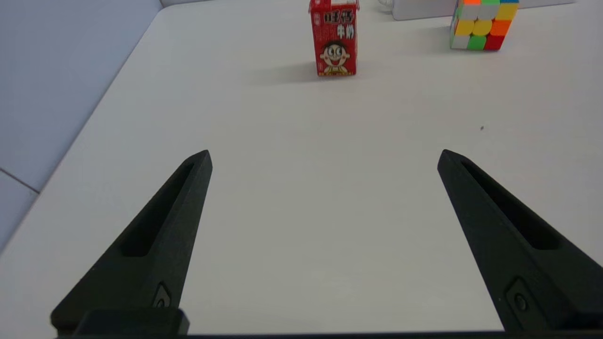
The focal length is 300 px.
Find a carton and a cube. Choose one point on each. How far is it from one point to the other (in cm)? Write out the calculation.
Carton: pixel (334, 39), depth: about 33.9 cm
Cube: pixel (483, 23), depth: about 34.8 cm
Gap in the image plane: about 17.4 cm
Depth gap = 34.8 - 33.9 = 0.9 cm
Total distance = sqrt(gap in the image plane^2 + depth gap^2) = sqrt(17.4^2 + 0.9^2) = 17.4 cm
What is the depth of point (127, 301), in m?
0.06
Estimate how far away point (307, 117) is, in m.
0.34
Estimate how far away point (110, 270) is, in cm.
6.9
